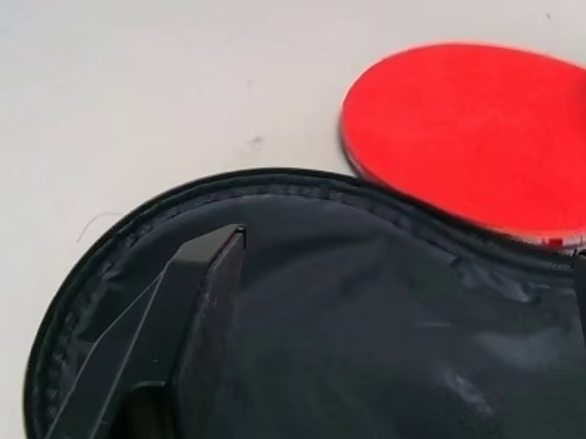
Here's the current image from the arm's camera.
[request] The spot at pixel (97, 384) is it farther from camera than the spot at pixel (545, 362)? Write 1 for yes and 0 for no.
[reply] 0
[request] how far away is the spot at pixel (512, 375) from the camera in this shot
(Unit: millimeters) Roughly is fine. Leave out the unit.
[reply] 199
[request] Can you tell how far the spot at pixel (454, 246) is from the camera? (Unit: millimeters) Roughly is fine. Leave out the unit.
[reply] 241
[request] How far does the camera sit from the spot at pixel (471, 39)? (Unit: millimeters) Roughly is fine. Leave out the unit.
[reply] 384
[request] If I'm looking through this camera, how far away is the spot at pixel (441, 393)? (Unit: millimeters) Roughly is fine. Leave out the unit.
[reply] 197
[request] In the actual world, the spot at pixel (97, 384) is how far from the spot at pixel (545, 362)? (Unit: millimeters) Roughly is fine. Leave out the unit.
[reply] 170
